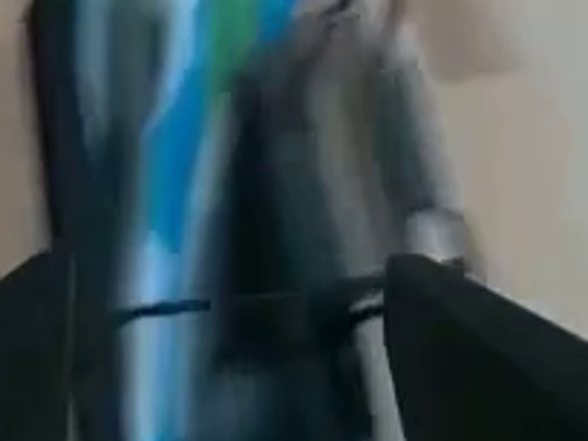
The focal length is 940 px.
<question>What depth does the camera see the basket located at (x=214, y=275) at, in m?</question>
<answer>0.219</answer>
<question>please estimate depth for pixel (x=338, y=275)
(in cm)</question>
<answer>21.3</answer>
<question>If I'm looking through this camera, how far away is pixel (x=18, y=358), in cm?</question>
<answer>7.9</answer>
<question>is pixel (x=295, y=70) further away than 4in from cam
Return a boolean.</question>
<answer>true</answer>
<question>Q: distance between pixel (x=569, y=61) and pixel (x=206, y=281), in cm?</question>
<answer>17.7</answer>
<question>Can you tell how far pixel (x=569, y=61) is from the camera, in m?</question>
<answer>0.335</answer>
